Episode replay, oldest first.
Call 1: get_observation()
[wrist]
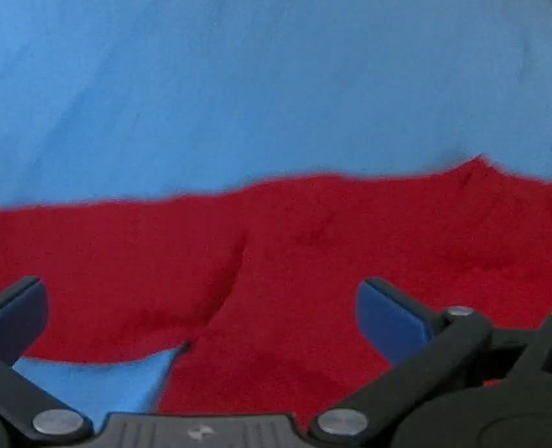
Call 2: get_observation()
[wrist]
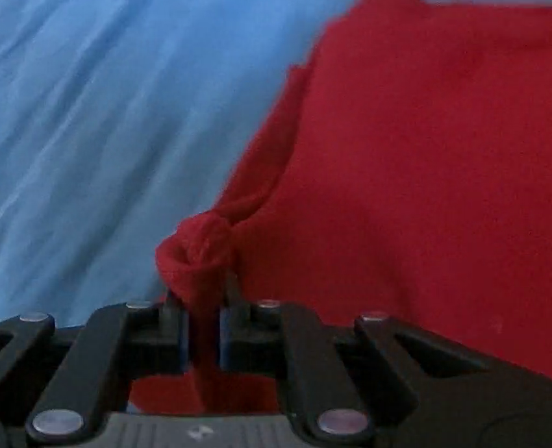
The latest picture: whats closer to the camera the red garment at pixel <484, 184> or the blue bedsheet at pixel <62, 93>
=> The red garment
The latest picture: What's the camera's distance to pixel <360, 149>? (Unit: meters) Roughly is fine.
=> Roughly 0.17 m
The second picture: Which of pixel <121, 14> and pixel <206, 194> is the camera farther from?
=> Pixel <121, 14>
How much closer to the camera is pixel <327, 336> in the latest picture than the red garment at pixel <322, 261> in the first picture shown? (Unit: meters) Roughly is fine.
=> 0.24 m
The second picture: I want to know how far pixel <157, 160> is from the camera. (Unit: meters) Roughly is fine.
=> Roughly 0.22 m
